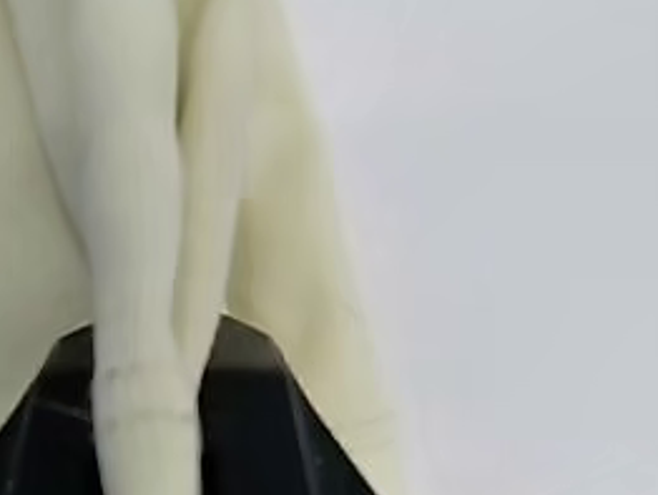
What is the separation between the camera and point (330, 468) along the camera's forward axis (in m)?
0.06

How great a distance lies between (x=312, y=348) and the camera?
0.332 ft

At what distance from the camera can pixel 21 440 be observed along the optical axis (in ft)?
0.19

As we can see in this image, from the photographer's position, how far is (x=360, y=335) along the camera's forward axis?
0.11 meters

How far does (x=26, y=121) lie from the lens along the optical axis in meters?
0.10

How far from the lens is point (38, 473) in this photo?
0.184 ft
